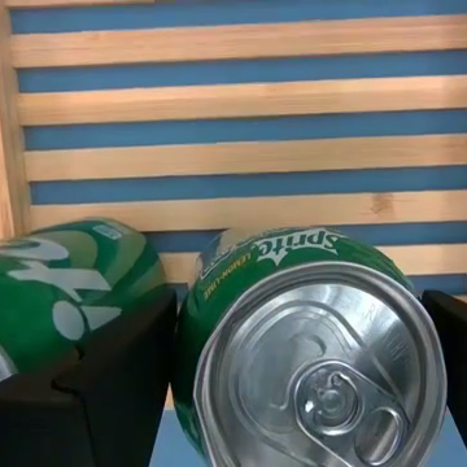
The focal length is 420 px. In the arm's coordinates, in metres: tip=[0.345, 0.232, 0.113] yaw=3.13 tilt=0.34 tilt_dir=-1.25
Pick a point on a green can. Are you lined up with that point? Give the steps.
Green can: at (305, 350)
Going straight down, the gripper lands at: (301, 310)
Gap right in the image ≈ 0.001 m
Gap up in the image ≈ -0.002 m
Image right, in the arm's axes = (cos(yaw), sin(yaw)) = (cos(3.13), sin(3.13)) = (-1.000, 0.012)
Image up, in the arm's axes = (-sin(yaw), cos(yaw)) = (-0.012, -1.000)
Move = gap right * image right + gap up * image up = 0.001 * (-1.000, 0.012) + (-0.002) * (-0.012, -1.000) = (-0.001, 0.002) m
New position = tip + move = (0.345, 0.232) + (-0.001, 0.002) = (0.344, 0.234) m
Distance to move = sqrt((-0.001)^2 + 0.002^2) = 0.002 m
Lined up (within 0.02 m)? 0.002 < 0.02, so yes
